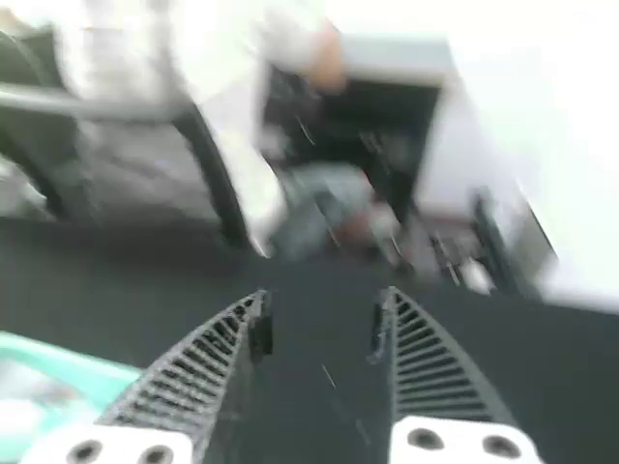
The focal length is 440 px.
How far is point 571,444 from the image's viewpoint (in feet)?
1.122

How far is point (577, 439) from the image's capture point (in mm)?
345

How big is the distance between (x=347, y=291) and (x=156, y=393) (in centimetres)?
38.0

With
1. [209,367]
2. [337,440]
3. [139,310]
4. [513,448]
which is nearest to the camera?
[513,448]

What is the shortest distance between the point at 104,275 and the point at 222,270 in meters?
0.128

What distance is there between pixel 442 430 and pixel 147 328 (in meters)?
0.394

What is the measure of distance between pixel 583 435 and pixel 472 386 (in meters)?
0.344

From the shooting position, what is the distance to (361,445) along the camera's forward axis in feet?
1.106

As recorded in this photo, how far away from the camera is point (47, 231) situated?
0.539 m

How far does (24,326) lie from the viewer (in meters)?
0.427

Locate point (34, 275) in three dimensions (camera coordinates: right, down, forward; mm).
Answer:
(-294, 55, 481)

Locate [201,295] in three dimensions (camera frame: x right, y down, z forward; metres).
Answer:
(-0.107, 0.073, 0.458)

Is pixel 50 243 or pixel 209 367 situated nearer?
pixel 209 367

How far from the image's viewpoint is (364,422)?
1.154 ft

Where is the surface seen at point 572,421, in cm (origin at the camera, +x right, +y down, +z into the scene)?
(21.8, 16.0, 35.6)

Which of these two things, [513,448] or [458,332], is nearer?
[513,448]

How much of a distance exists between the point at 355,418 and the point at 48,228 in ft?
1.414

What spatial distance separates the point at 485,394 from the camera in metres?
0.089

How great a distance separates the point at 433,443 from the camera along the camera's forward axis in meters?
0.079

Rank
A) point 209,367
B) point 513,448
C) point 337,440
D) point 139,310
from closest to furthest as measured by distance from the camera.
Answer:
point 513,448, point 209,367, point 337,440, point 139,310

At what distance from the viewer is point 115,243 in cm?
52.4

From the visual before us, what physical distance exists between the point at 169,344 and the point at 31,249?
23.4 centimetres

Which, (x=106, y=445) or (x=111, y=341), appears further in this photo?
(x=111, y=341)
